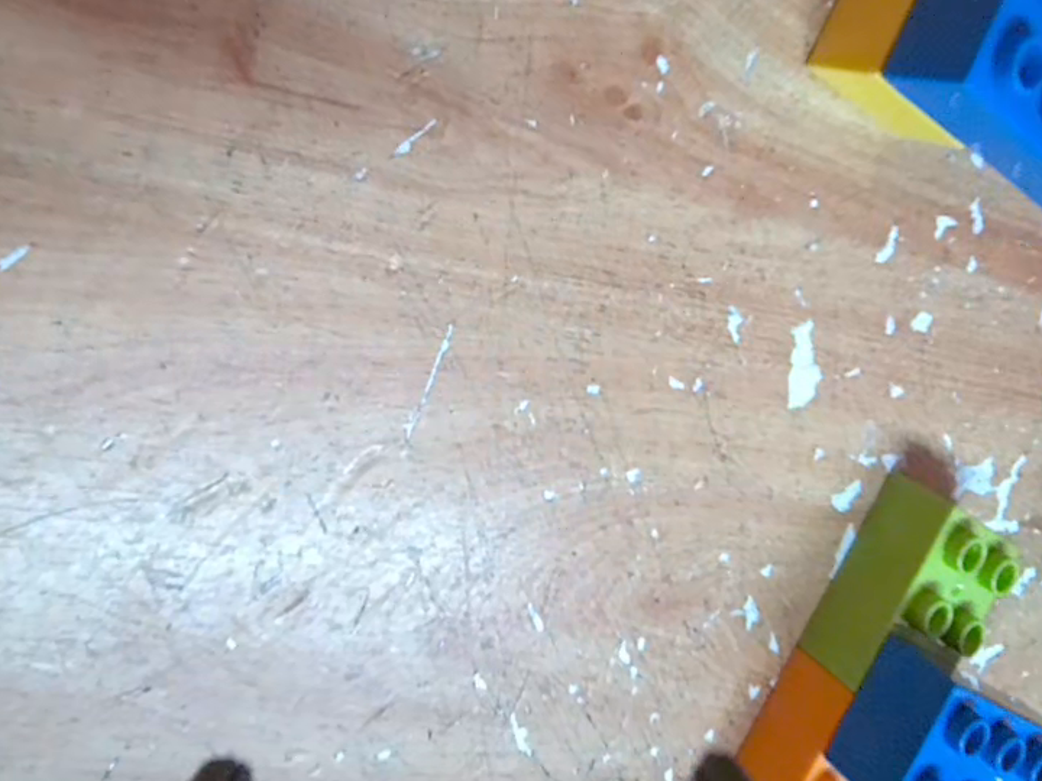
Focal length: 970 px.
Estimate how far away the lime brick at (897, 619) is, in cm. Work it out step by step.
Actual size ≈ 4.7 cm
Opposite edges: (855, 689), (964, 513)
Apparent size = √((964 − 855)² + (689 − 513)²) = 207 px
Depth = focal length × actual size / apparent size = 970 × 4.7 / 207 = 22.0 cm
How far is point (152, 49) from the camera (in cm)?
14.9
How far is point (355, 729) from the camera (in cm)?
19.5
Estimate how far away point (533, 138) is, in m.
0.181
